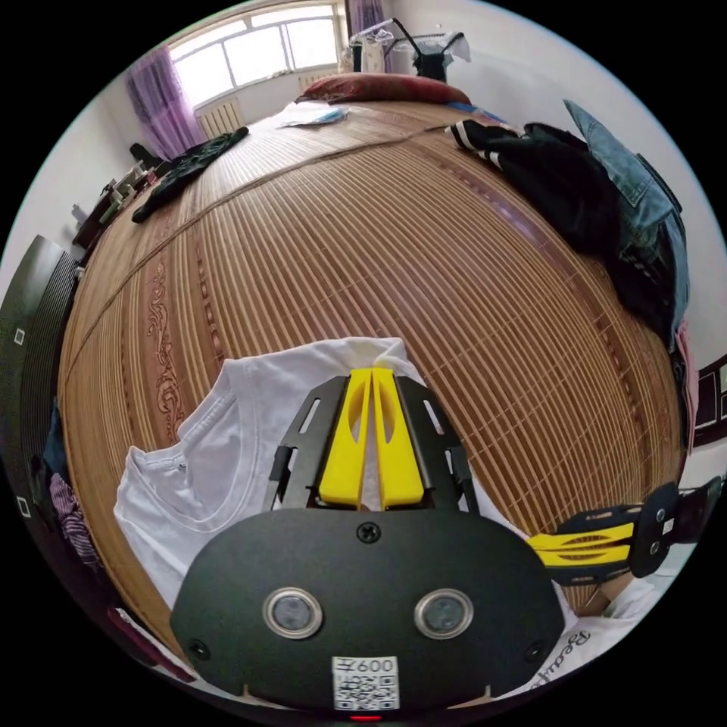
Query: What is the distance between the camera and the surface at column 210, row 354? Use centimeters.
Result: 41.9 centimeters.
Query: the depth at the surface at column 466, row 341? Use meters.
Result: 0.410 meters.
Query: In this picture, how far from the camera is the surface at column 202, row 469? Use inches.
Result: 13.4 inches.
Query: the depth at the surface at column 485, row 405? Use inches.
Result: 15.0 inches.
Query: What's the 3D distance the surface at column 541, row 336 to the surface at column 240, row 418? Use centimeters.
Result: 69.3 centimeters.
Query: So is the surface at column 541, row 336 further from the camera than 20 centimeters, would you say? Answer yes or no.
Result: Yes.
